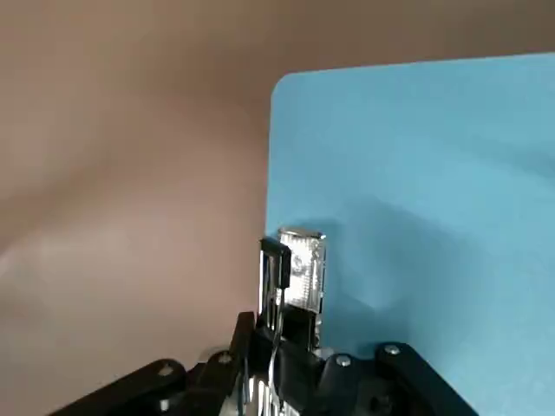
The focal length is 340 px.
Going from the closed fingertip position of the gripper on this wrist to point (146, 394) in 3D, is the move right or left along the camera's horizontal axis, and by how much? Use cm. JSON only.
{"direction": "left", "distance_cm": 2.9}

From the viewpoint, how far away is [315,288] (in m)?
0.135

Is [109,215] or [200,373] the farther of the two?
[109,215]

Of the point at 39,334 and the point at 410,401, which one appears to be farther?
the point at 39,334

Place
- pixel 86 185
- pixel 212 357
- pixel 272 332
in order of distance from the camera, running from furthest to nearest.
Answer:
pixel 86 185, pixel 272 332, pixel 212 357

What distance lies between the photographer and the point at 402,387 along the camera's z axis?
9.5 cm

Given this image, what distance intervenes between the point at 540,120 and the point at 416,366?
9.3 centimetres

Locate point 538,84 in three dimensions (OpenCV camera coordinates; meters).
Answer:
(0.088, -0.042, 0.113)

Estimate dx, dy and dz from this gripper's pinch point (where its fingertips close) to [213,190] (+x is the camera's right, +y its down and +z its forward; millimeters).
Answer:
(-41, -69, 103)

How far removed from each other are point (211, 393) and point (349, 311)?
2.79 inches

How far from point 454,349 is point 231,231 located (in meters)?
0.174

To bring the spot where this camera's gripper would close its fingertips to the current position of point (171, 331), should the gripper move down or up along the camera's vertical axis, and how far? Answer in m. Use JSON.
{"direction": "down", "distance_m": 0.058}

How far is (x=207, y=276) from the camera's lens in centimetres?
28.0

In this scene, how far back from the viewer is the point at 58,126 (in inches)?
11.46

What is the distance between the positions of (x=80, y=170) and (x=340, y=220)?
25.7cm

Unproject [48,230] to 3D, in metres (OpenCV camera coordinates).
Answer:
(-0.225, 0.021, 0.325)

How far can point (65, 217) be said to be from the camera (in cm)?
31.4

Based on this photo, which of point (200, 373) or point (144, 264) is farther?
point (144, 264)

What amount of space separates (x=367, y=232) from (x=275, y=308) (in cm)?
4.8

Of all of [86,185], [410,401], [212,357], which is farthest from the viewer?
[86,185]

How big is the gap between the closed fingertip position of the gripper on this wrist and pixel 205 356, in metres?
0.174

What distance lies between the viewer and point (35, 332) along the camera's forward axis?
368 mm

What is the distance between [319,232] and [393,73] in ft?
0.226

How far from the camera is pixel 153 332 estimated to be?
0.314 m

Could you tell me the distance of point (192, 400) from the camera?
0.082m

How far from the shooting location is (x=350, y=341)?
0.456ft

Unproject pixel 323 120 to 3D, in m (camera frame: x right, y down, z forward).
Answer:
(0.019, -0.037, 0.141)
